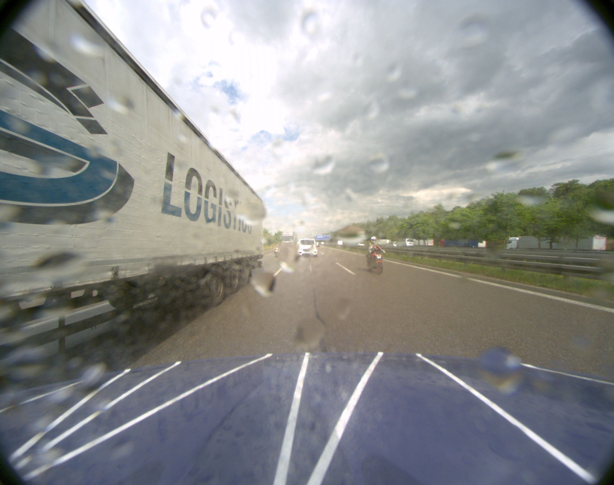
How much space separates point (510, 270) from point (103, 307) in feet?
36.8

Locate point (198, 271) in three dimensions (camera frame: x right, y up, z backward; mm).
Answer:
(-2227, -542, -4366)

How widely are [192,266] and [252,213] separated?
515 centimetres

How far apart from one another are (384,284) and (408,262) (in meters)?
7.87

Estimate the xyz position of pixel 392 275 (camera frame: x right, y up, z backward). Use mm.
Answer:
(3864, -1413, -9869)

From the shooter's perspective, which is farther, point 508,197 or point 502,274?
point 508,197

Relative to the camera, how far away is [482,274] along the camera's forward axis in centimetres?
881

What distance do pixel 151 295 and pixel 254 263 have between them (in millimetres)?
5589

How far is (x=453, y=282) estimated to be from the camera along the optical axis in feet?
26.6

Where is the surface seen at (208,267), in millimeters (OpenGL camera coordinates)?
(-2241, -511, -4862)

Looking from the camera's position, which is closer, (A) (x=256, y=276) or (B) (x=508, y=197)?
(A) (x=256, y=276)

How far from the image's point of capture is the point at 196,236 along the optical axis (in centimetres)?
431

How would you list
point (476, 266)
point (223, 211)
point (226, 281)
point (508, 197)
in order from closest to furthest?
point (223, 211) → point (226, 281) → point (476, 266) → point (508, 197)

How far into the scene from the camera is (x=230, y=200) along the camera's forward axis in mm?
6310

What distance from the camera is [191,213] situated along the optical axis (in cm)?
417

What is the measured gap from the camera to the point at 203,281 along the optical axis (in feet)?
15.8

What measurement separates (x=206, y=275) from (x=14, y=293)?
3467 millimetres

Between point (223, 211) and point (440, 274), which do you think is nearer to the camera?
point (223, 211)

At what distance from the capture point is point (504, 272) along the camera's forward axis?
8426 millimetres

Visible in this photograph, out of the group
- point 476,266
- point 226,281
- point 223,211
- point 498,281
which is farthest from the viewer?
point 476,266

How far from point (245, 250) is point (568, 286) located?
9681 millimetres

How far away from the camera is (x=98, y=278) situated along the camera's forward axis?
2.30 meters

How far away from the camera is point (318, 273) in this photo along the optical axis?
37.6 ft
